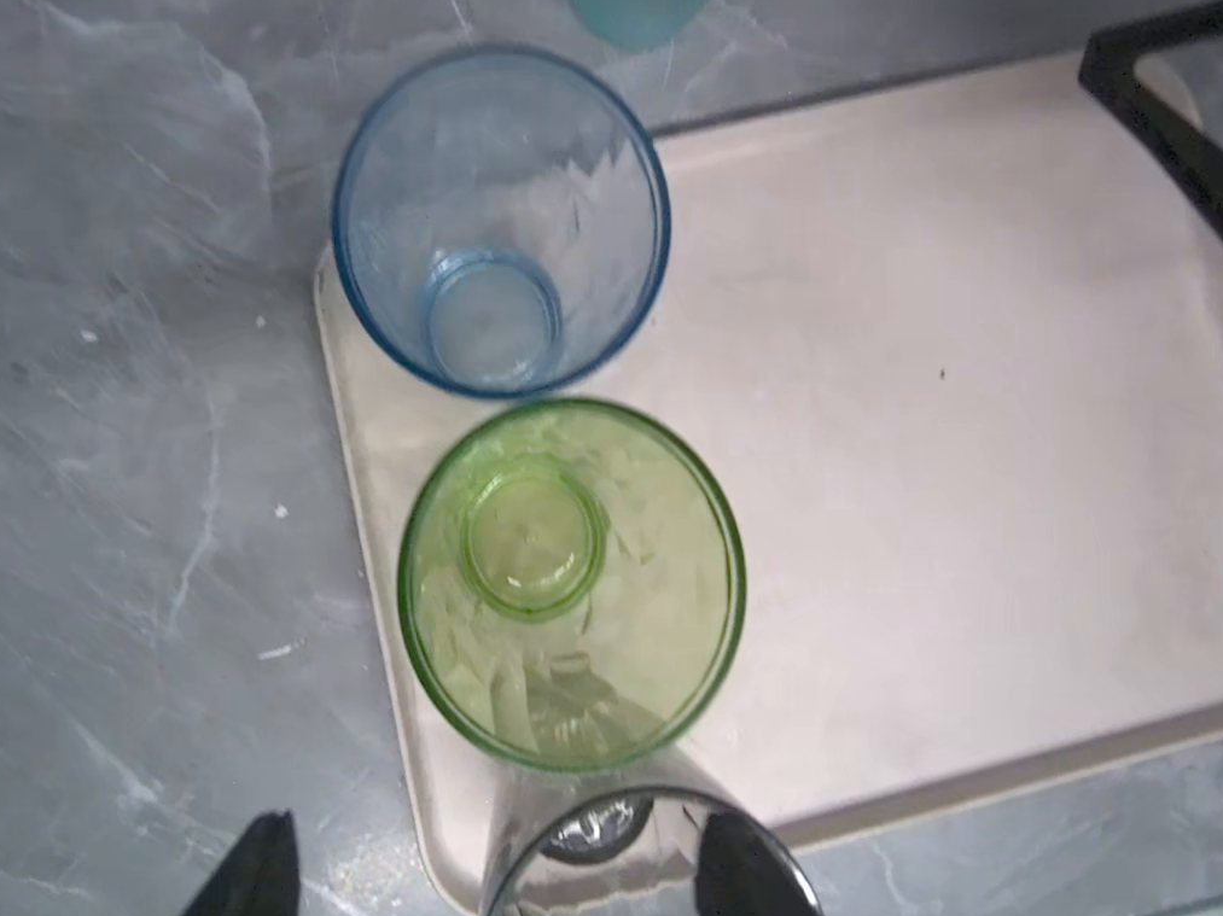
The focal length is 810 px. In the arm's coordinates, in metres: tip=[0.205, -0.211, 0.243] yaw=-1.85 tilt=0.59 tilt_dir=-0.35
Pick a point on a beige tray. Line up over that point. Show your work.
Beige tray: at (950, 348)
Going straight down, the gripper lands at: (470, 613)
Error right in the picture ≈ 0.205 m
Error up in the picture ≈ 0.101 m
Picture right, in the arm's axes = (cos(yaw), sin(yaw)) = (cos(-1.85), sin(-1.85)) = (-0.276, -0.961)
Picture up, in the arm's axes = (-sin(yaw), cos(yaw)) = (0.961, -0.276)
Move = error right × picture right + error up × picture up = 0.205 × (-0.276, -0.961) + 0.101 × (0.961, -0.276) = (0.040, -0.225) m
New position = tip + move = (0.205, -0.211) + (0.040, -0.225) = (0.245, -0.436) m
Length of the move = √(0.040² + (-0.225)²) = 0.229 m
Lined up to begin with (within 0.02 m)? 0.229 ≥ 0.02, so no
